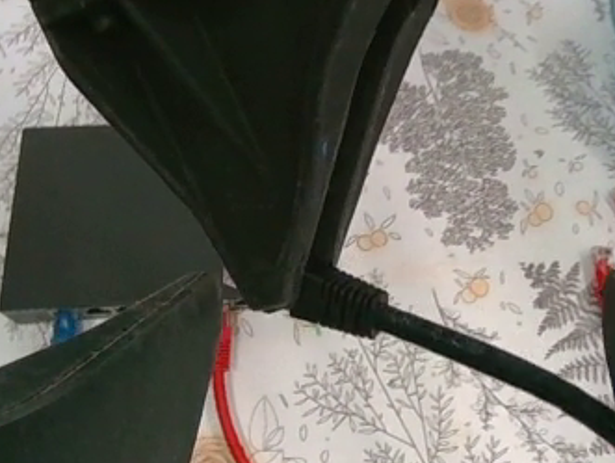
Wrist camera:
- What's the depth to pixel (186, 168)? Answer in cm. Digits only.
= 16
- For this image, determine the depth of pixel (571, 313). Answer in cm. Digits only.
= 38
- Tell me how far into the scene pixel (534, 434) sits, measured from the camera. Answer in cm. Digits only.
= 36
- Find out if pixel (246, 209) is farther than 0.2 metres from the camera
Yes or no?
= no
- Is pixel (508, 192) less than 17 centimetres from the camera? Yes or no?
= no
